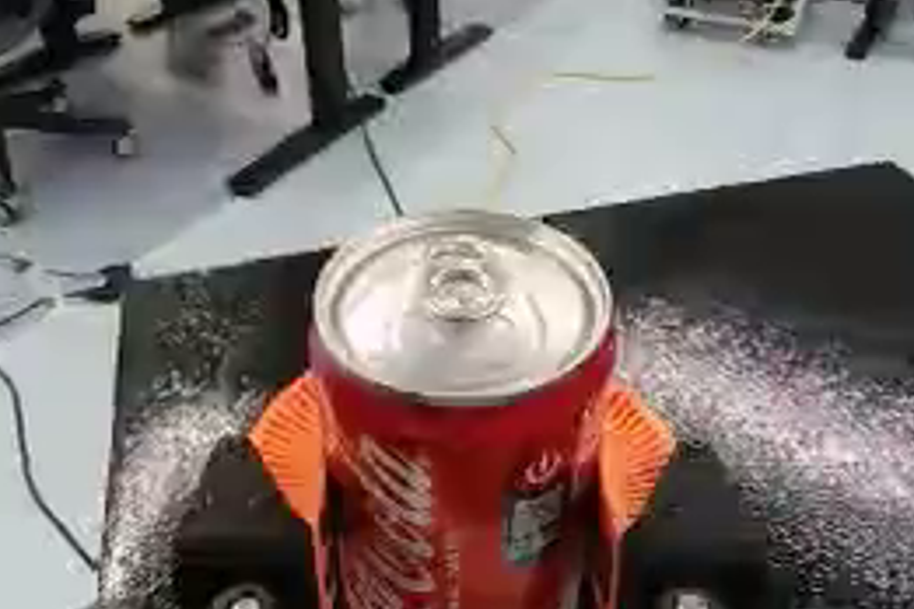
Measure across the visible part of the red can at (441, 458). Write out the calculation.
Real size ≈ 4.9 cm
Edge pixels: (330, 458), (593, 458)
Size in pixels = 593 − 330 = 263 px
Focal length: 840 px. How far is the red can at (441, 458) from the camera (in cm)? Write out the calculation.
Distance from the camera = focal length × real size / size in pixels = 840 × 4.9 / 263 = 15.7 cm
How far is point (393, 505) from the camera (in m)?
0.154
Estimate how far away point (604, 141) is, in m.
2.287
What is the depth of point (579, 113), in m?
2.430
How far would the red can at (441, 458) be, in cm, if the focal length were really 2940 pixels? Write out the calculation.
Distance from the camera = focal length × real size / size in pixels = 2940 × 4.9 / 263 = 54.8 cm
